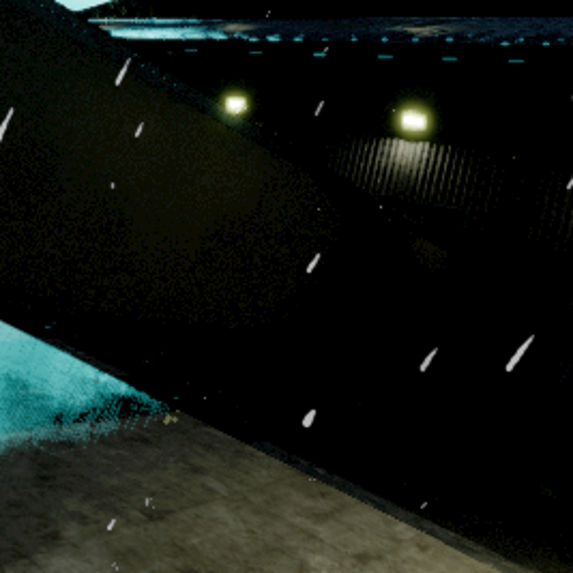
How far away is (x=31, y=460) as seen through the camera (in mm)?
6005

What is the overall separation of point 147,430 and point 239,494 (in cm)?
144

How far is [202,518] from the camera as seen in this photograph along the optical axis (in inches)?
237

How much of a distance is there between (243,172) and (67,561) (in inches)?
207

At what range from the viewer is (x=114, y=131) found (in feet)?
21.8

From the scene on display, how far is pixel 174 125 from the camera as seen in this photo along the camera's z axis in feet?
24.2

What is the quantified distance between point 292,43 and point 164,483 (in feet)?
23.9

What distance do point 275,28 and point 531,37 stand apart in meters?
5.50

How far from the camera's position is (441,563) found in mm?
6692

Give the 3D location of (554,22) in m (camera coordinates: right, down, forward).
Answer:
(4.80, -4.95, 13.31)

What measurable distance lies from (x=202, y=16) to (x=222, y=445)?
50.0 ft

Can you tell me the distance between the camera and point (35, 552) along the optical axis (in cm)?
468

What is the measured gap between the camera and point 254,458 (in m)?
7.84

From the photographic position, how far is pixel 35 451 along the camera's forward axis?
6203mm

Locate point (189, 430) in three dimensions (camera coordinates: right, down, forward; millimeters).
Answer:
(-1168, 1588, 8093)

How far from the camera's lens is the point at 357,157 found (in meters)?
17.0

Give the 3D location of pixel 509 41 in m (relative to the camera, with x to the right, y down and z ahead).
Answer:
(2.98, -3.43, 9.86)
